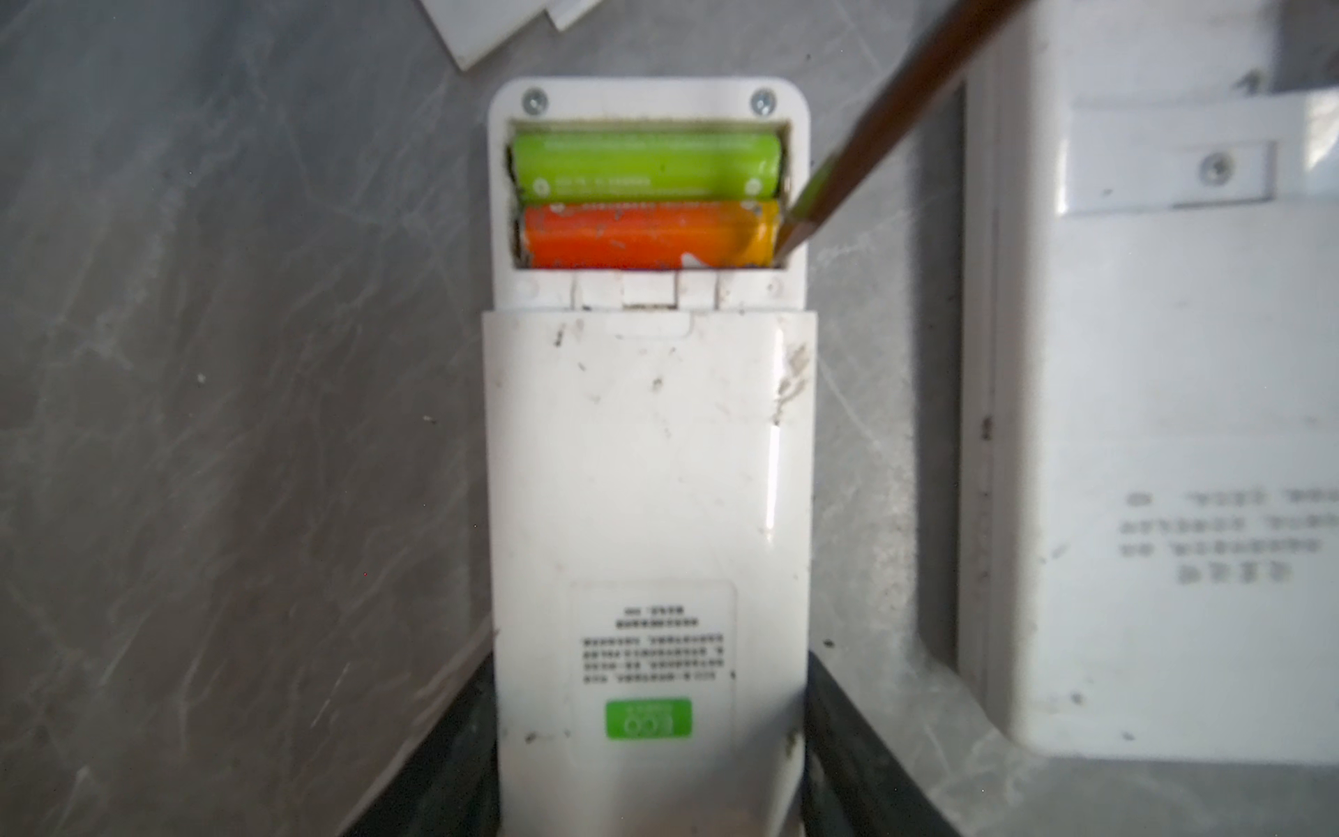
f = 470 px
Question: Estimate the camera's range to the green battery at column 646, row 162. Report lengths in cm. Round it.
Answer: 7cm or so.

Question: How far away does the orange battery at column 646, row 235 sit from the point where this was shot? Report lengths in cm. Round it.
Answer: 7cm or so.

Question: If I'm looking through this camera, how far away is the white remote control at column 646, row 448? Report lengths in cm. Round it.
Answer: Roughly 8cm.

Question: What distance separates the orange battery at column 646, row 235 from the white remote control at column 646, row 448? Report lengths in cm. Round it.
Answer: That's roughly 3cm.

